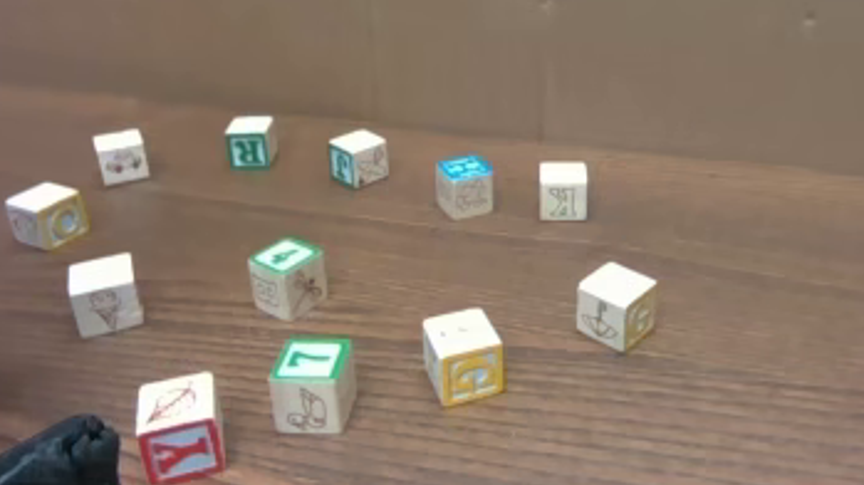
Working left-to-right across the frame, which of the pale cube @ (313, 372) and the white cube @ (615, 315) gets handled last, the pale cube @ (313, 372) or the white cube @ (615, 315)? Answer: the white cube
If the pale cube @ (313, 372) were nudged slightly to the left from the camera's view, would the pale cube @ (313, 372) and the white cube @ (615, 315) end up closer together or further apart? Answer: further apart
